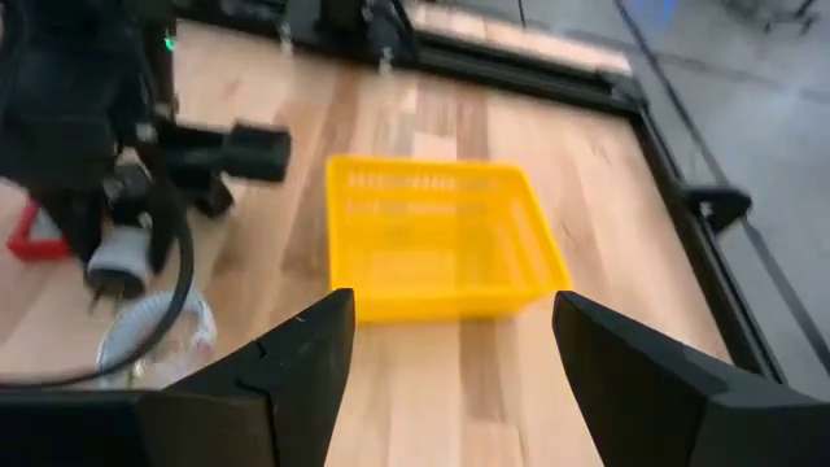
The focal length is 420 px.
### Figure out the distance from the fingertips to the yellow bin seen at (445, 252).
0.232 m.

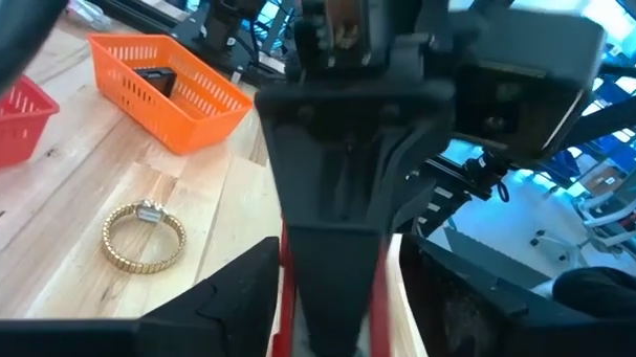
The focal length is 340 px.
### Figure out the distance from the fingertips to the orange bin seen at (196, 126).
0.269 m.

